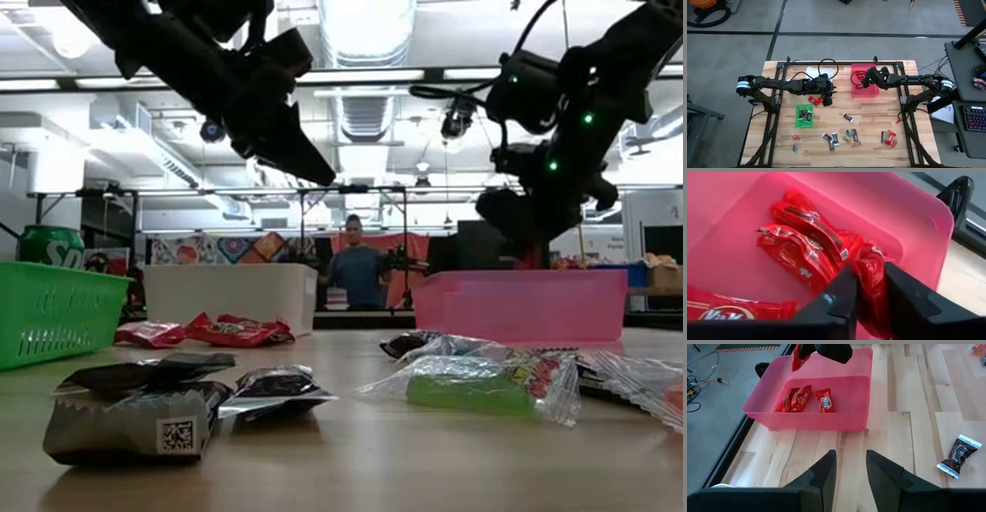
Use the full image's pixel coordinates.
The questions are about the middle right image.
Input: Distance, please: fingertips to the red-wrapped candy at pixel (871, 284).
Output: 23 millimeters.
